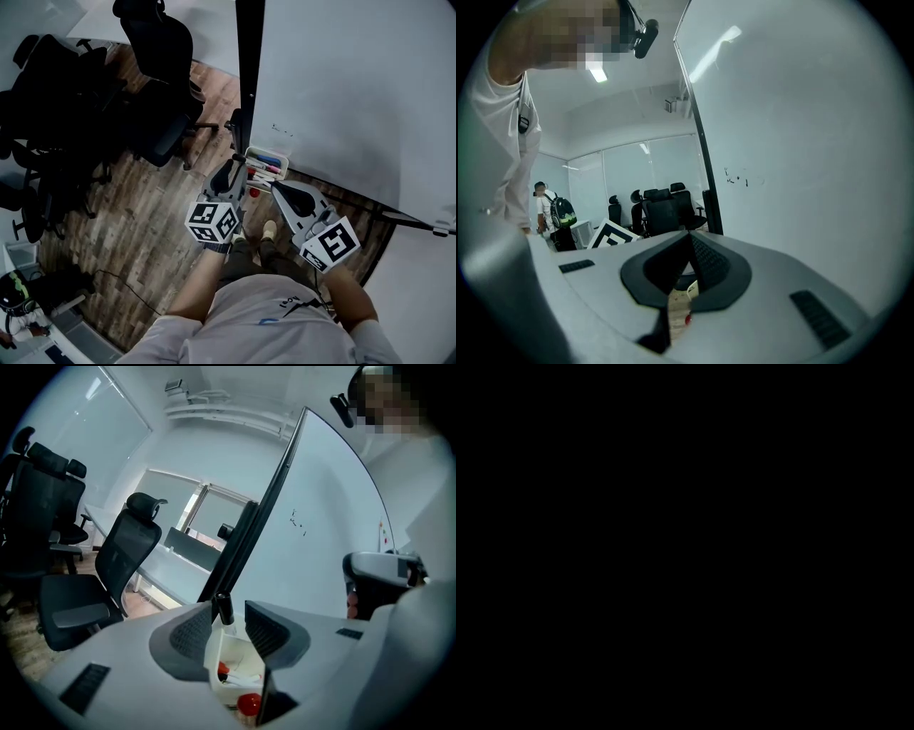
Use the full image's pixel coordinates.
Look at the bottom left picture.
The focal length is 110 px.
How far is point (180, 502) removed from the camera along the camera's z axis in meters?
1.333

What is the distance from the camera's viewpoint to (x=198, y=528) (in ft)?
4.402

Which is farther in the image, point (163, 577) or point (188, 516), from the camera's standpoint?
point (188, 516)

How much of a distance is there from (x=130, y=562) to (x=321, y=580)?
744 millimetres

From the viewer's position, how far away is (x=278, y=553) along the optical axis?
0.166 metres

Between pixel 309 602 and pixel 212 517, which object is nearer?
pixel 309 602

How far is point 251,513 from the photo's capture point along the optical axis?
14.7 centimetres

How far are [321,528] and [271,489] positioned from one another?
130 mm

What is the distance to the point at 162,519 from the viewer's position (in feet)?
4.381

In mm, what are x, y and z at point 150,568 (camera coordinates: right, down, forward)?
(-468, 125, 556)

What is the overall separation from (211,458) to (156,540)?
141.9cm

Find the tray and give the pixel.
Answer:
[214, 659]

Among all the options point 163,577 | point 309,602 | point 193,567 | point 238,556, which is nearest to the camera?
point 238,556

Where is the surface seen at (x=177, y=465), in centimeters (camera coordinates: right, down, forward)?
(-76.6, -124.9, 128.3)

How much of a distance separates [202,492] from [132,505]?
983 millimetres

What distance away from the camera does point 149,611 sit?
97.2 cm

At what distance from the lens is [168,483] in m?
1.347

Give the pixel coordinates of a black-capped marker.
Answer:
(222, 609)

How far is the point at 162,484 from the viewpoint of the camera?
4.440ft
